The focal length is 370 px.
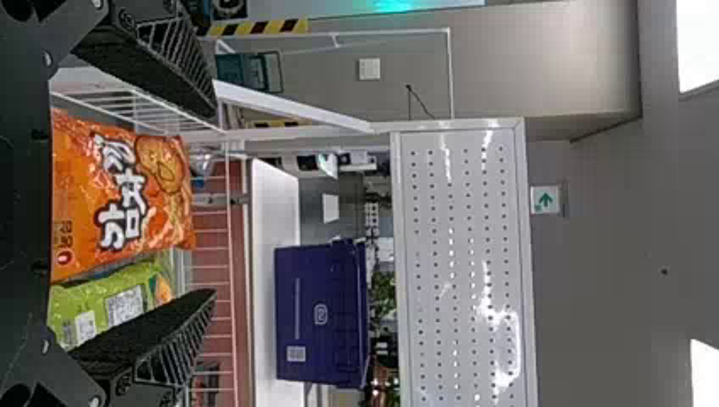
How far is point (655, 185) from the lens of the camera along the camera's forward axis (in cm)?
199.3

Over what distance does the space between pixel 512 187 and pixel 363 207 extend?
4742 millimetres

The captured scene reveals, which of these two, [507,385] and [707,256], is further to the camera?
[707,256]

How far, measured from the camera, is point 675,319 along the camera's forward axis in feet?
6.16

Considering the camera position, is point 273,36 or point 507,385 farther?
point 273,36

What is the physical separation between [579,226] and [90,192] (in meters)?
3.15

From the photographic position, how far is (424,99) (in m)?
2.19

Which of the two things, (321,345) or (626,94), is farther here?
(626,94)

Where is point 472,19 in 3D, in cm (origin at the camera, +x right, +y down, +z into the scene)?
(67.0, -108.7, 217.2)

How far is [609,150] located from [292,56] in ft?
7.00

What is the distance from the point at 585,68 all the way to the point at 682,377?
1.71m

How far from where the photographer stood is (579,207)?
2.80m

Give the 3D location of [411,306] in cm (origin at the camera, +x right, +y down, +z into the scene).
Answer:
(7.3, 14.7, 51.8)

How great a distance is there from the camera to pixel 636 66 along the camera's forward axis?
2.08 metres

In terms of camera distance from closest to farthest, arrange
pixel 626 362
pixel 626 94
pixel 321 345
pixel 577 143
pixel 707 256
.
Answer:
pixel 321 345 → pixel 707 256 → pixel 626 94 → pixel 626 362 → pixel 577 143

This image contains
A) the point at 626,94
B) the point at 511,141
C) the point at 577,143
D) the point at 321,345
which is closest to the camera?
the point at 511,141

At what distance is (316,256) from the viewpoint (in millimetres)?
1394

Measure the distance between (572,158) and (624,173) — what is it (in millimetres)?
654

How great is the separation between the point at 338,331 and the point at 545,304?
2.69 m

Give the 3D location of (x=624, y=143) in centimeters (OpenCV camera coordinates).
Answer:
(162.8, -36.1, 223.3)

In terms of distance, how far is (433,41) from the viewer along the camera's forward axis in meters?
2.19

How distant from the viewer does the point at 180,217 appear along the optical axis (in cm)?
41.3

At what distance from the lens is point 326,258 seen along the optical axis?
138.4cm
